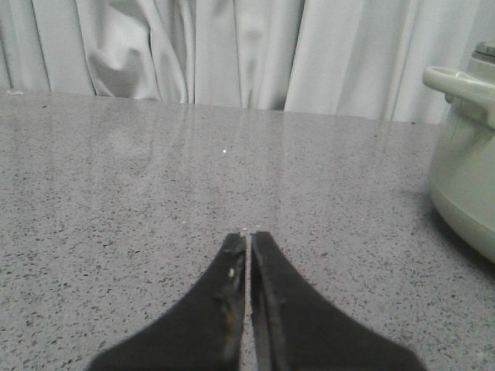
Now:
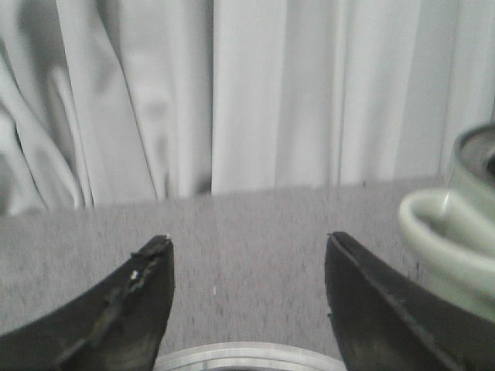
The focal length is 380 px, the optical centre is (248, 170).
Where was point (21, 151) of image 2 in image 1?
[150, 52]
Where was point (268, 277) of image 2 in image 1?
[325, 158]
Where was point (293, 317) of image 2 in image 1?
[340, 177]
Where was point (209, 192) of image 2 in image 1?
[282, 109]
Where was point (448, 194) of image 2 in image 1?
[460, 74]
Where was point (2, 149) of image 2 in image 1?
[138, 48]
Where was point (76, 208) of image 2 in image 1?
[181, 104]
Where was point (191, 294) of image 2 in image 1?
[269, 157]
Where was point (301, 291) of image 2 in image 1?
[347, 168]
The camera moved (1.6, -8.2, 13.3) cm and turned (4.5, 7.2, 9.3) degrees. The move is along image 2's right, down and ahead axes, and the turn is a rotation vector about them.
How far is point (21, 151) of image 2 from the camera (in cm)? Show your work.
Match in image 1: (150, 52)
Lens distortion: small
With the camera's turn undone = (150, 52) rotated by (-4.5, -7.2, -9.3) degrees = (84, 101)
Disparity in x = 84 - 21 = 63 px
Pixels from centre = 84 - 248 = -164 px
Depth = (focal length * move right - pixels from centre * move ahead) / disparity = (380 * 1.6 - (-164) * 13.3) / 63 = (608 - (-2181.2)) / 63 = 2789.2 / 63 = 44.3 cm
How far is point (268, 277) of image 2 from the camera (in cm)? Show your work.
Match in image 1: (325, 158)
Lens distortion: small
With the camera's turn undone = (325, 158) rotated by (-4.5, -7.2, -9.3) degrees = (276, 179)
Disparity in y = 179 - 277 = -98 px
Pixels from centre = 179 - 170 = 9 px
Depth = (focal length * move down - pixels from centre * move ahead) / disparity = (380 * (-8.2) - 9 * 13.3) / (-98) = (-3116 - 119.7) / (-98) = -3235.7 / (-98) = 33.0 cm
